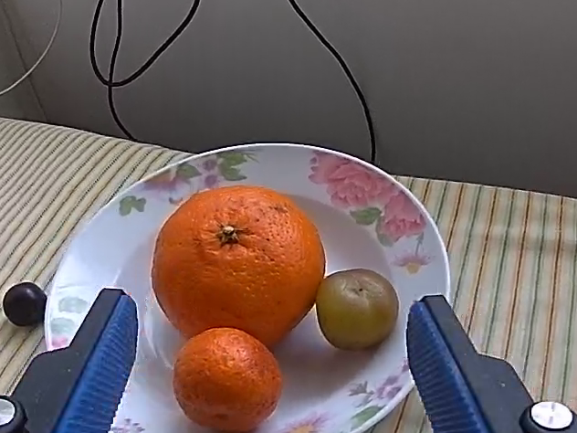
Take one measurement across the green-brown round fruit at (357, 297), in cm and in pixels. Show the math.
True size ≈ 3.2 cm
Opposite edges: (357, 269), (357, 349)
Size in the image = 349 - 269 = 80 px
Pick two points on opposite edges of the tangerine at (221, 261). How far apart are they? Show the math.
True size ≈ 6.9 cm
Opposite edges: (154, 254), (323, 272)
Size in the image = √((323 - 154)² + (272 - 254)²) = 170 px
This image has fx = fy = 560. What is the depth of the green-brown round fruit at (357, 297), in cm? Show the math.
Depth = focal length · true size / size in the image = 560 · 3.2 / 80 = 22.4 cm
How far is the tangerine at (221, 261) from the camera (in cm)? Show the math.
Depth = focal length · true size / size in the image = 560 · 6.9 / 170 = 22.7 cm
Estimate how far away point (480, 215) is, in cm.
28.5
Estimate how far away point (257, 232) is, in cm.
21.7
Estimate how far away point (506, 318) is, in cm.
23.3
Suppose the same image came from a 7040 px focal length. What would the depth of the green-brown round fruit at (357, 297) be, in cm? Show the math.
Depth = focal length · true size / size in the image = 7040 · 3.2 / 80 = 281.6 cm
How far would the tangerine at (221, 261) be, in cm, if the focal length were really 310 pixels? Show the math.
Depth = focal length · true size / size in the image = 310 · 6.9 / 170 = 12.6 cm
